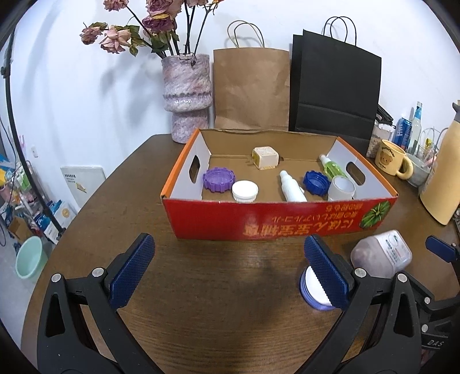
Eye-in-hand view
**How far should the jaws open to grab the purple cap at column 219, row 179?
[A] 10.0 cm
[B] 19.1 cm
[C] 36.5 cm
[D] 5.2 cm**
[D] 5.2 cm

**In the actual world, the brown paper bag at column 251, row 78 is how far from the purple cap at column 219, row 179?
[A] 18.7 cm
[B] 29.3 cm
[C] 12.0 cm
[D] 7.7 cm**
[B] 29.3 cm

